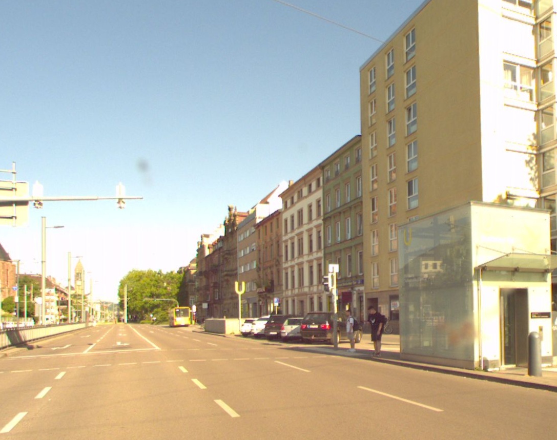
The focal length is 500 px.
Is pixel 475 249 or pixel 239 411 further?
pixel 475 249

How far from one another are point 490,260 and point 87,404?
381 inches

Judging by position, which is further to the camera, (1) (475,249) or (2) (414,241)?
(2) (414,241)

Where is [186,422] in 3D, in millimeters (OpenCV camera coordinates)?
(-1257, 2774, 6742)

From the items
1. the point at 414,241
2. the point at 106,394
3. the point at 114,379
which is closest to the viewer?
the point at 106,394

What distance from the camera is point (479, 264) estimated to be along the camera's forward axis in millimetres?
12044

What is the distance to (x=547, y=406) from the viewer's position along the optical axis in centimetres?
705

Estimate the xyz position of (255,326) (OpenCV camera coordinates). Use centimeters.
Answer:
(-147, 735, 3433)

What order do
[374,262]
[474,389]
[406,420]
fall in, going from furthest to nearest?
[374,262]
[474,389]
[406,420]

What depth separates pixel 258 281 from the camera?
2853 inches

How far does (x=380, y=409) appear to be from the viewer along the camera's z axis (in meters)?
7.30

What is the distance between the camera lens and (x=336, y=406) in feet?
24.9

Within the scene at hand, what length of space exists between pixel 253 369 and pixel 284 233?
5234 centimetres

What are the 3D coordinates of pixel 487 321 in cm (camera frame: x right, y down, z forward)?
(534, 252, 1191)

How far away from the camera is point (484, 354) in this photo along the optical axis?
11.7m

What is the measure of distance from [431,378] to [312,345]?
13.8 m

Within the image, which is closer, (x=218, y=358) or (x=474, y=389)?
(x=474, y=389)

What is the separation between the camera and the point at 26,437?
21.4ft

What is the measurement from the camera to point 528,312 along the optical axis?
12362mm

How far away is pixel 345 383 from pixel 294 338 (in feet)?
58.2

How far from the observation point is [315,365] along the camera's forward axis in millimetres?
13879

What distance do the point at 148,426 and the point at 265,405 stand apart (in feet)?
6.24

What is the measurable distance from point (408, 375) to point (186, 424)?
650 cm
